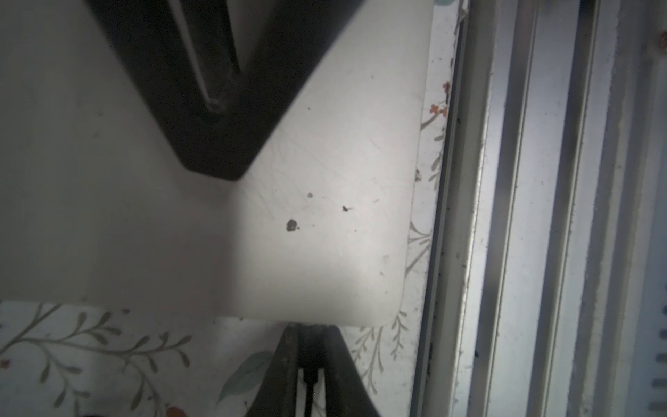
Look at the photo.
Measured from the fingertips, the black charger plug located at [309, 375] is 3 centimeters away.
